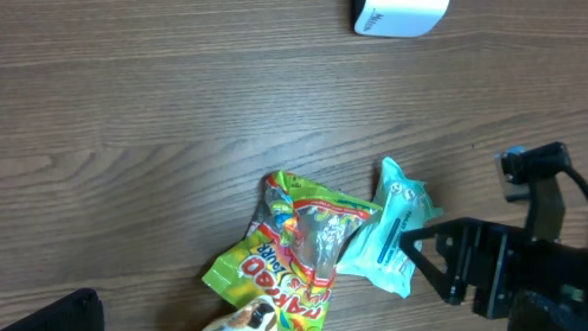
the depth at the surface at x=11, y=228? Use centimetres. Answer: Estimated at 36.3 cm.
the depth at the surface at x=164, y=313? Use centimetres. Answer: Estimated at 38.2 cm.
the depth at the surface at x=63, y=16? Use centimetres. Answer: Estimated at 38.5 cm.
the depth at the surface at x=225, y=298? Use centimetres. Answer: Estimated at 36.0 cm.
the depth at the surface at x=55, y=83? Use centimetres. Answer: Estimated at 38.0 cm.
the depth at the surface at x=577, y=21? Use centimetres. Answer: Estimated at 49.5 cm.
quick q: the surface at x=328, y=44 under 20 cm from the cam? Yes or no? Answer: no
